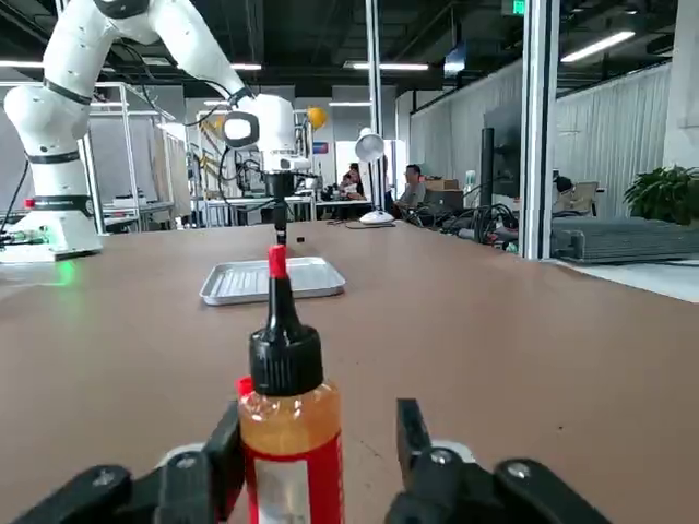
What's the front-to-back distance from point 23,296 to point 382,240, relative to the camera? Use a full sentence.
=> The offset in depth of point 382,240 relative to point 23,296 is 19.0 inches.
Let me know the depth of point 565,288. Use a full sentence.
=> The camera sees point 565,288 at a depth of 22.4 inches.
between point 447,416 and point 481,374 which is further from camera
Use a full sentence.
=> Of the two, point 447,416 and point 481,374, the farther is point 481,374.
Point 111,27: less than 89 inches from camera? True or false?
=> true
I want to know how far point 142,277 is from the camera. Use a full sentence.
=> Seen from the camera, point 142,277 lies at a depth of 29.6 inches.
